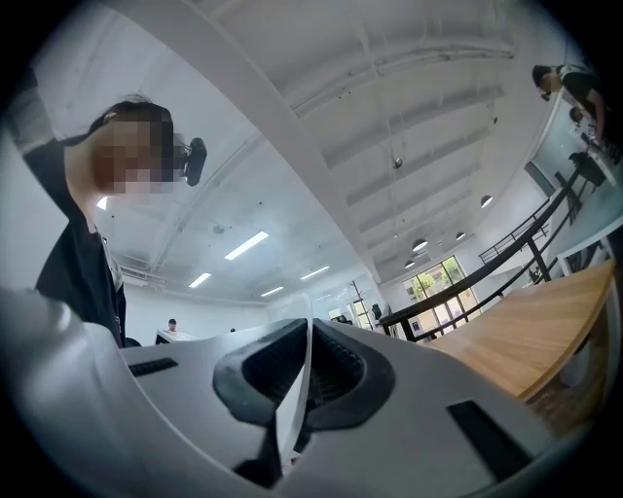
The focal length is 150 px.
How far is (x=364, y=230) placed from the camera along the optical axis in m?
4.776

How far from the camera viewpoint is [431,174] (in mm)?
3285

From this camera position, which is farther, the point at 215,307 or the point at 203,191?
the point at 215,307

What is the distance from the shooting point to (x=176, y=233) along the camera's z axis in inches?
109.31

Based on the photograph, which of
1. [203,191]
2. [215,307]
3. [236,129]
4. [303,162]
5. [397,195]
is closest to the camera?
[303,162]

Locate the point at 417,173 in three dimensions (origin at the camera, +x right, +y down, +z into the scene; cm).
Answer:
(300.6, -209.1, 322.2)

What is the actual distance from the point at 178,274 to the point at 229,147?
4880mm

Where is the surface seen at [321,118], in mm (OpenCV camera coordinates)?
(229, -2072, 1857)

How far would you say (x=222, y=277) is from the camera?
5166mm

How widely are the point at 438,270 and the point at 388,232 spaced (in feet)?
13.051

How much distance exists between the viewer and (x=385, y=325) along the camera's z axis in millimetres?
991

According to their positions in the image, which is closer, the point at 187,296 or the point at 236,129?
the point at 236,129

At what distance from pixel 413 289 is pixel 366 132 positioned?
745.6cm

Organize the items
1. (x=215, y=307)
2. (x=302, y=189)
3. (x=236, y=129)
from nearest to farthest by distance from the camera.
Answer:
(x=236, y=129) < (x=302, y=189) < (x=215, y=307)

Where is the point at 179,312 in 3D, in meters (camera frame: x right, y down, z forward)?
(-4.655, 2.298, 4.151)

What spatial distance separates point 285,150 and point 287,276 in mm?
5999

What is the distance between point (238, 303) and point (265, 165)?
6172mm

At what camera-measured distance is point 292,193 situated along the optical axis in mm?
3095

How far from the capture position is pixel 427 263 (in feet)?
19.657

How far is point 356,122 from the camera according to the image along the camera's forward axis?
6.506ft

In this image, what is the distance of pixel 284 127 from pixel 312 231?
3.636 metres

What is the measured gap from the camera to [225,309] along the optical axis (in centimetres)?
573.0

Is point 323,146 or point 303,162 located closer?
point 303,162
